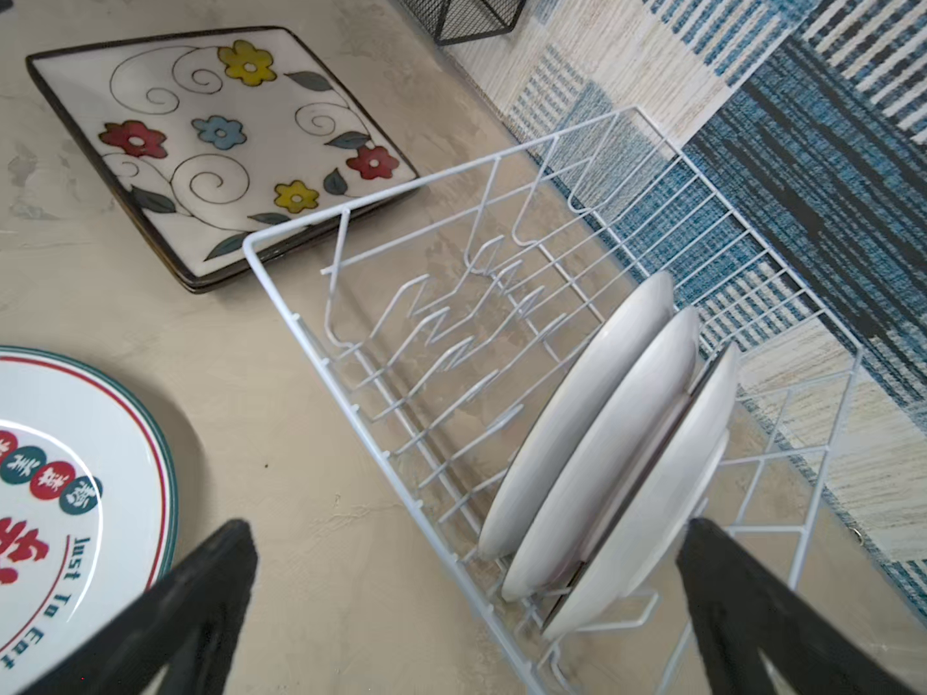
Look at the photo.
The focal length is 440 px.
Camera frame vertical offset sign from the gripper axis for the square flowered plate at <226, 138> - Up
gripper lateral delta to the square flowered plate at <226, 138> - Left 20 cm
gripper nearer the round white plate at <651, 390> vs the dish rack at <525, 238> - The round white plate
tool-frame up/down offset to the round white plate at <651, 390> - Down 4 cm
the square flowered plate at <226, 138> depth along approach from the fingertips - 31 cm
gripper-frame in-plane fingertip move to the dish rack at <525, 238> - Right 6 cm / down 7 cm
